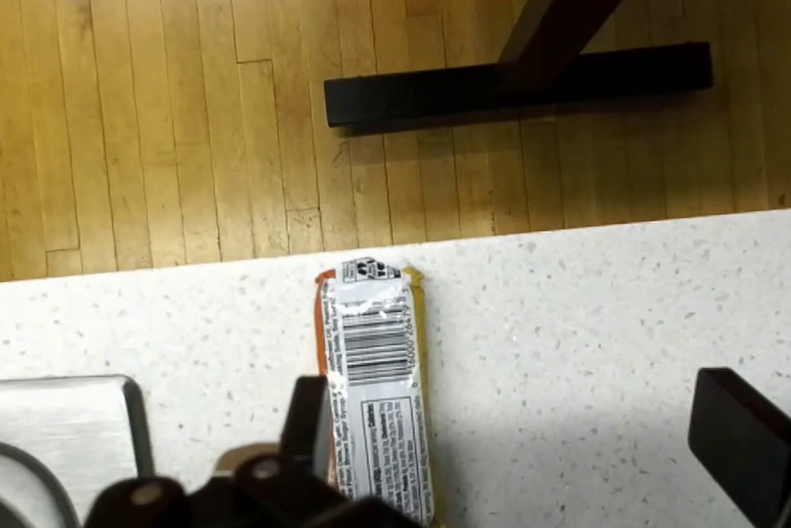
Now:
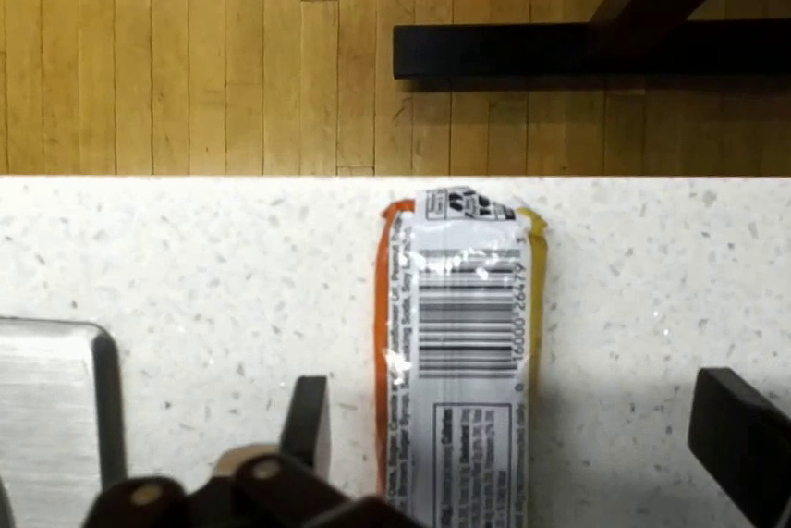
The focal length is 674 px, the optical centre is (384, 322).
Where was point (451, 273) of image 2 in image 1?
[363, 315]
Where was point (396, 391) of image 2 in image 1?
[336, 397]
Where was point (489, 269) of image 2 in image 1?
[387, 311]
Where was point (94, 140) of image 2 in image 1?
[55, 207]
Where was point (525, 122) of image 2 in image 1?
[452, 154]
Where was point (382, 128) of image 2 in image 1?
[323, 171]
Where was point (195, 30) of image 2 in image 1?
[141, 99]
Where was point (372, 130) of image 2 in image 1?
[315, 174]
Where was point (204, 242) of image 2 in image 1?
[195, 310]
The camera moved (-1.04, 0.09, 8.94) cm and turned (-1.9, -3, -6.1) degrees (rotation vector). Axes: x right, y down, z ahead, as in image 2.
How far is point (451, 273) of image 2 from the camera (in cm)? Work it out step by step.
In image 1: (363, 315)
Lens distortion: small
With the camera's turn undone = (363, 315) rotated by (1.9, 3, 6.1) degrees = (400, 292)
Parallax in x = 400 - 451 = -51 px
Pixels from centre = 400 - 384 = 16 px
Depth = (focal length * move right - pixels from centre * move ahead) / parallax = (674 * (-1.04) - 16 * 8.94) / (-51) = (-700.96 - 143.04) / (-51) = -844 / (-51) = 16.5 cm
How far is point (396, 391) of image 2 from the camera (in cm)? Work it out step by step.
In image 1: (336, 397)
Lens distortion: small
With the camera's turn undone = (336, 397) rotated by (1.9, 3, 6.1) degrees = (365, 371)
Parallax in x = 365 - 396 = -31 px
Pixels from centre = 365 - 384 = -19 px
Depth = (focal length * move right - pixels from centre * move ahead) / parallax = (674 * (-1.04) - (-19) * 8.94) / (-31) = (-700.96 - (-169.86)) / (-31) = -531.1 / (-31) = 17.1 cm
